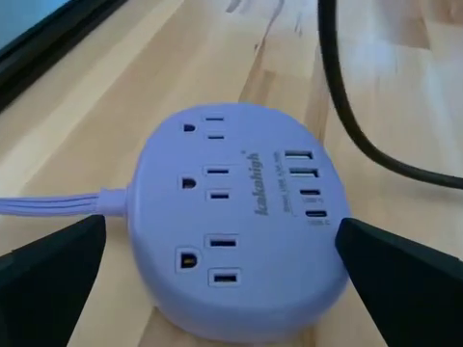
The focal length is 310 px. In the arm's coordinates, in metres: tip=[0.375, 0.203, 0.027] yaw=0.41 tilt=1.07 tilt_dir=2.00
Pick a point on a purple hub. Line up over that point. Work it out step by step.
Purple hub: pixel (235, 217)
Where the gripper would land: (222, 235)
Error right in the image ≈ 0.005 m
Error up in the image ≈ 0.007 m
Image right, in the arm's axes = (cos(yaw), sin(yaw)) = (cos(0.41), sin(0.41)) = (0.917, 0.399)
Image up, in the arm's axes = (-sin(yaw), cos(yaw)) = (-0.399, 0.917)
Move = error right * image right + error up * image up = 0.005 * (0.917, 0.399) + 0.007 * (-0.399, 0.917) = (0.002, 0.008) m
Goal = tip + move = (0.375, 0.203) + (0.002, 0.008) = (0.377, 0.211) m
Distance to move = sqrt(0.002^2 + 0.008^2) = 0.008 m
Lined up before the move (within 0.02 m)? 0.008 < 0.02, so yes
